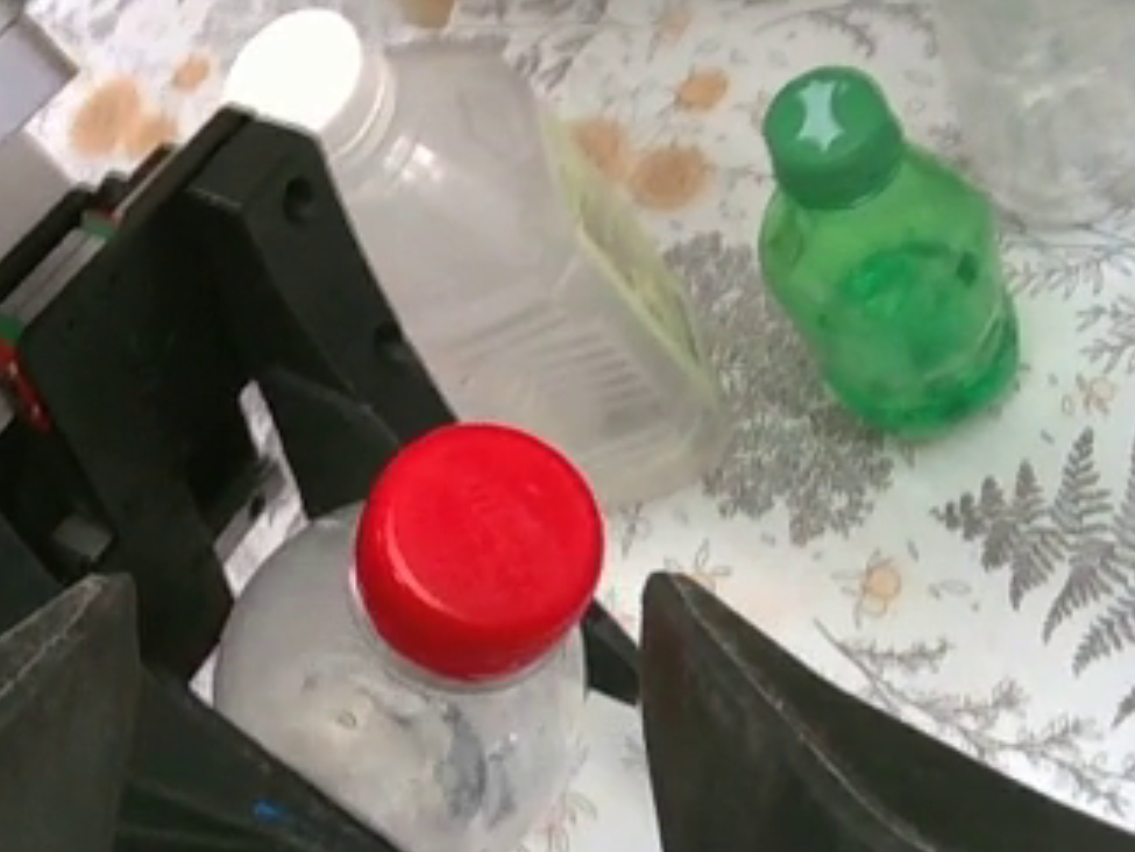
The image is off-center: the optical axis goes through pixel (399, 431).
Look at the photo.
- position of the small green bottle wrt camera, x right, y down, z forward, units inches?
= (4.8, -1.9, 13.9)
